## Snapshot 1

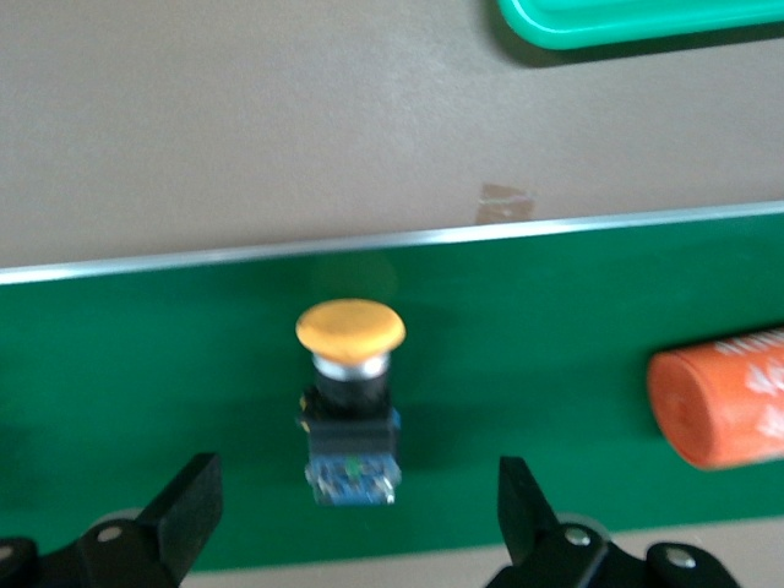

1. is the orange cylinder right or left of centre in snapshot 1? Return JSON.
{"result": "right"}
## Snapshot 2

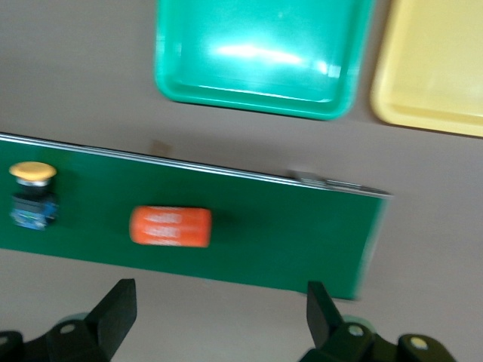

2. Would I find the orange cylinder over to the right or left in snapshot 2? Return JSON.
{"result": "left"}
